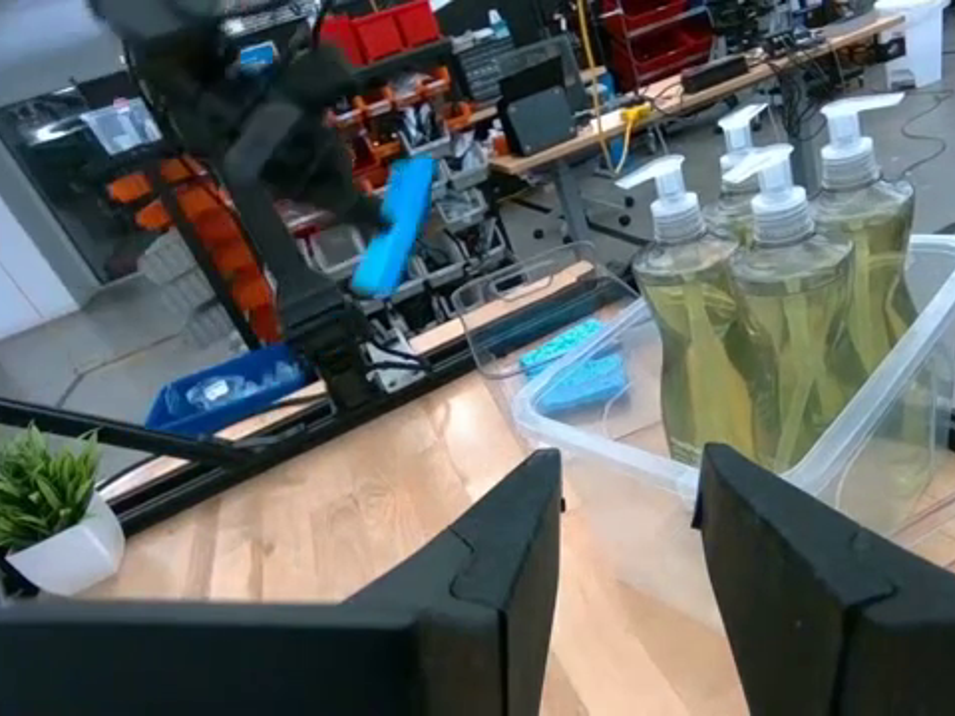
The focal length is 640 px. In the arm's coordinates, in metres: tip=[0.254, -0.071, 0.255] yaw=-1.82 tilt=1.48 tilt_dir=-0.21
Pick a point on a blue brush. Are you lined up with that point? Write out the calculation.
Blue brush: at (406, 201)
Going straight down, the gripper lands: below the picture
Gap right in the picture ≈ -0.138 m
Gap up in the picture ≈ 0.405 m
Picture right, in the arm's axes = (cos(yaw), sin(yaw)) = (cos(-1.82), sin(-1.82)) = (-0.247, -0.969)
Picture up, in the arm's axes = (-sin(yaw), cos(yaw)) = (0.969, -0.247)
Move = gap right × picture right + gap up × picture up = -0.138 × (-0.247, -0.969) + 0.405 × (0.969, -0.247) = (0.427, 0.034) m
Target = tip + move = (0.254, -0.071) + (0.427, 0.034) = (0.681, -0.037) m
Length of the move = √(0.427² + 0.034²) = 0.428 m
Lined up (within 0.02 m)? 0.428 ≥ 0.02, so no
